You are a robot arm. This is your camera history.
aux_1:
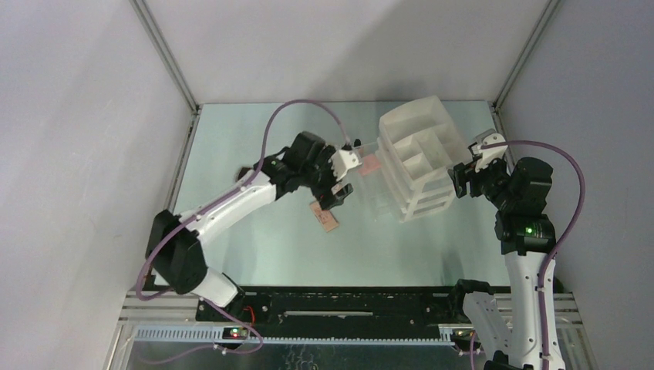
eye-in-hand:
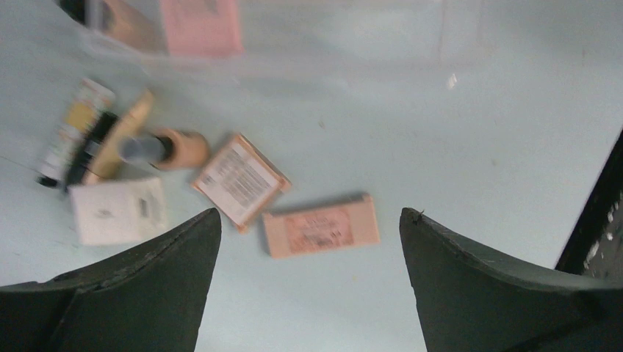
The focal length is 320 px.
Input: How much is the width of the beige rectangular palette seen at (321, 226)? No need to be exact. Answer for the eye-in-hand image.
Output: 5 cm
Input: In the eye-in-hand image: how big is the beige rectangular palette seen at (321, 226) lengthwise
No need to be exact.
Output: 11 cm
